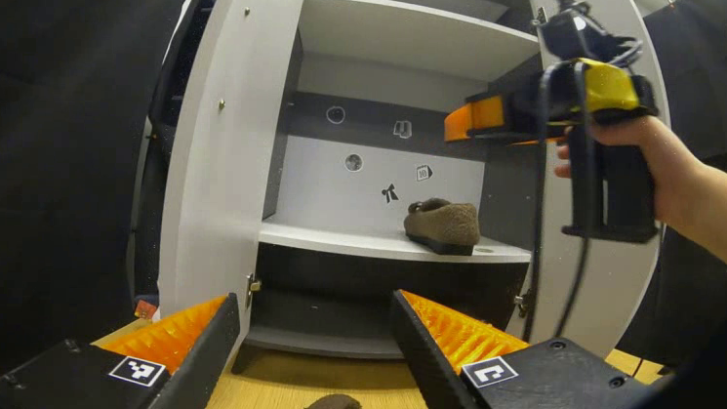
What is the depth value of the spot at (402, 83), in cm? Around 68.1 cm.
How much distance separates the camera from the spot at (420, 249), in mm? Depth: 475 mm.
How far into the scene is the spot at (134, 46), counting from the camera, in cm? Around 71.2 cm.
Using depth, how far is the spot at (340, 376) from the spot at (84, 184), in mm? I get 919 mm.
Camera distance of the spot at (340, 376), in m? The camera is 0.528 m from the spot at (340, 376).
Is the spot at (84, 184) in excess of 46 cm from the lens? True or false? True.
